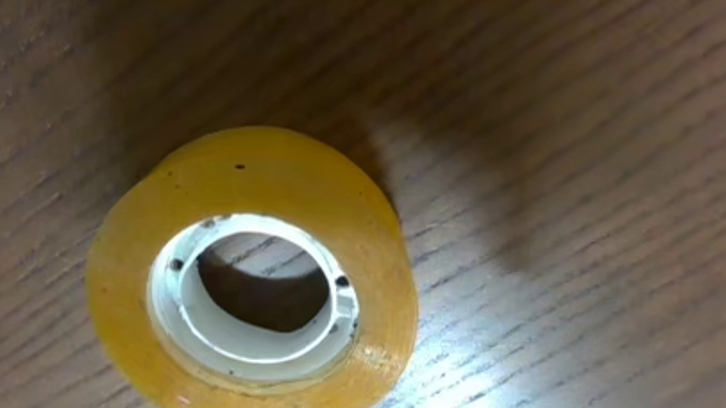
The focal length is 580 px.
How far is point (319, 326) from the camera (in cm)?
10.9
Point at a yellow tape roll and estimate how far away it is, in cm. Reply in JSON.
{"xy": [258, 178], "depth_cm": 8.8}
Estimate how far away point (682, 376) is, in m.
0.127
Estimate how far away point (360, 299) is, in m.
0.098
